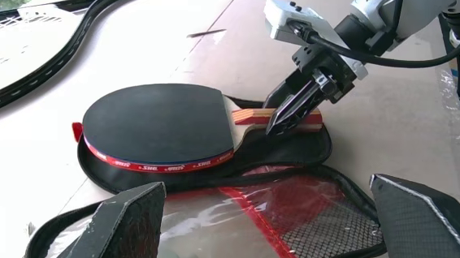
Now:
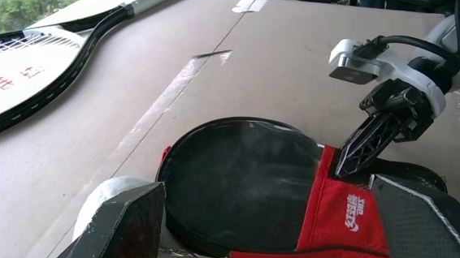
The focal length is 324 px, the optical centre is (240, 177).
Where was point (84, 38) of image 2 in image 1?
[79, 17]
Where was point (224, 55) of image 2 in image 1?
[218, 34]
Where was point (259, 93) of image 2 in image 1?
[252, 70]
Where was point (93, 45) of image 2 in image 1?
[89, 24]
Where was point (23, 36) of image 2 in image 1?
[18, 15]
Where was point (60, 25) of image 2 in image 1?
[55, 4]
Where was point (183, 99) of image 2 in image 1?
[179, 75]
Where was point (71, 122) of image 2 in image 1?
[71, 97]
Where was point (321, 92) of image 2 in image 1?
hidden
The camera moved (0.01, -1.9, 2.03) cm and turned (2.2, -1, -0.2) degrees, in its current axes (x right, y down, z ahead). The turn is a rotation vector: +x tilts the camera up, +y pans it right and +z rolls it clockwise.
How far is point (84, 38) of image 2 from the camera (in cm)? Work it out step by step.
Match in image 1: (79, 17)
Lens distortion: small
Corrected for the turn = (79, 17) rotated by (-2.2, 1, 0.2) degrees = (89, 33)
Disparity in x = 89 − 84 = 5 px, too small to triangulate
Estimated depth ≈ 52.6 cm
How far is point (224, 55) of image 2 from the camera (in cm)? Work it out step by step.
Match in image 1: (218, 34)
Lens distortion: small
Corrected for the turn = (218, 34) rotated by (-2.2, 1, 0.2) degrees = (224, 49)
Disparity in y = 49 − 55 = -6 px, too small to triangulate
Estimated depth ≈ 49.8 cm
